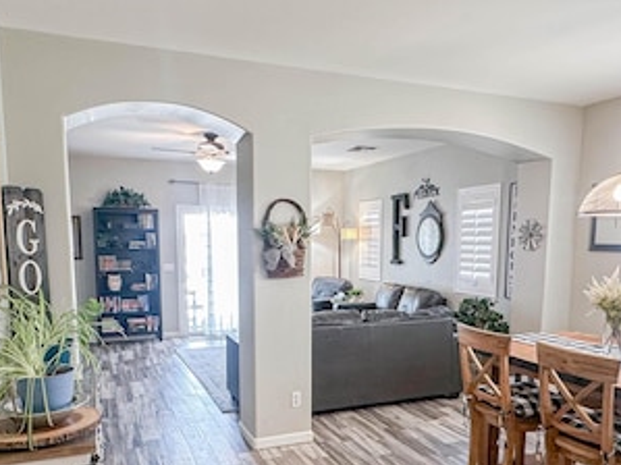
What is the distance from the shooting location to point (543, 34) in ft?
11.0

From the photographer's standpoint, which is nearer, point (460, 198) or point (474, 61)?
point (474, 61)

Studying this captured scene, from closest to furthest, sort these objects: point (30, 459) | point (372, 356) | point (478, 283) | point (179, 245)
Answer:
point (30, 459), point (372, 356), point (478, 283), point (179, 245)

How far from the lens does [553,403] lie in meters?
2.56

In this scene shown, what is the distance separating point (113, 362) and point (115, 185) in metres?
2.68

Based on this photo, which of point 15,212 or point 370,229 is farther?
point 370,229

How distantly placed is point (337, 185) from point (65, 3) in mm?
6515

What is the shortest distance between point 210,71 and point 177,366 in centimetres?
385

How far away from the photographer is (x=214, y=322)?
27.8 ft

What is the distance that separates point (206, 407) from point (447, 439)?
7.20 ft

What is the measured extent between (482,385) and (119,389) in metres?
3.97

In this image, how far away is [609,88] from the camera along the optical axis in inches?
176

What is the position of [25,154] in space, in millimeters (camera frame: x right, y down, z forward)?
(-1673, -422, 3316)

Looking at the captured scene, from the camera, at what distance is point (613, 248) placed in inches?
180

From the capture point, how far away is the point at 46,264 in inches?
131

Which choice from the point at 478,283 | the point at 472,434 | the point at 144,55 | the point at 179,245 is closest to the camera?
the point at 472,434

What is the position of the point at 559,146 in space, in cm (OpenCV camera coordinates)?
(226, -73, 494)

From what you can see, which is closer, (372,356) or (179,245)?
(372,356)

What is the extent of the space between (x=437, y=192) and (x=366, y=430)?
11.8 feet

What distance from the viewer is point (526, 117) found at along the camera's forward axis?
481cm

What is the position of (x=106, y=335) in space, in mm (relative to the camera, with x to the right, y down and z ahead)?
(-2905, 1530, 7607)

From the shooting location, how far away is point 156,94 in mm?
3596

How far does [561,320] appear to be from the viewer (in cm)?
495
